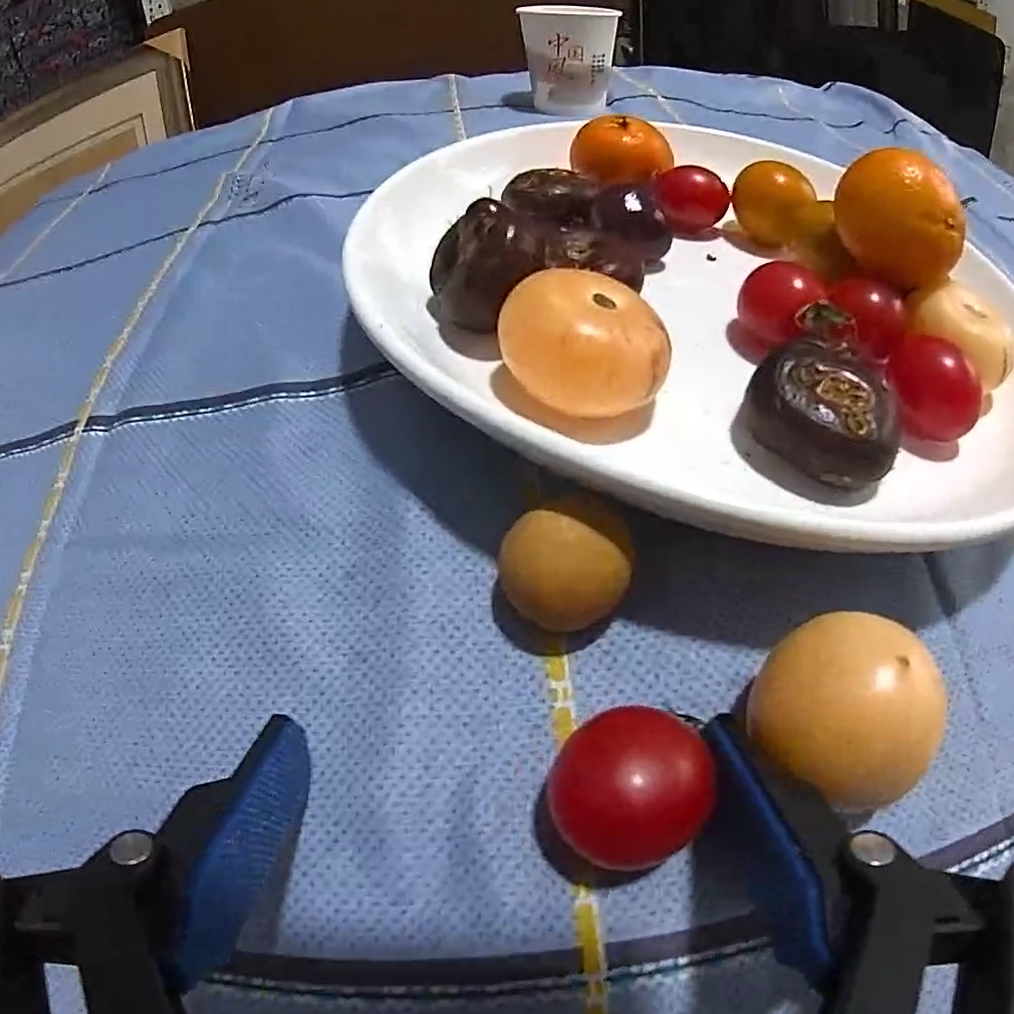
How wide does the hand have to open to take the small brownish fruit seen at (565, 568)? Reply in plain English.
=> Probably around 0.028 metres.
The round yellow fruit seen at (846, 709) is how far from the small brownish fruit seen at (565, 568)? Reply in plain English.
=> Around 0.059 metres, point to point.
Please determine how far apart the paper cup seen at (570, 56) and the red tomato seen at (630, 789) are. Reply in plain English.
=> roughly 0.433 metres
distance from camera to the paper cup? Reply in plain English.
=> Somewhere near 0.306 metres.
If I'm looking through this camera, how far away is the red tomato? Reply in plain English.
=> About 0.092 metres from the camera.
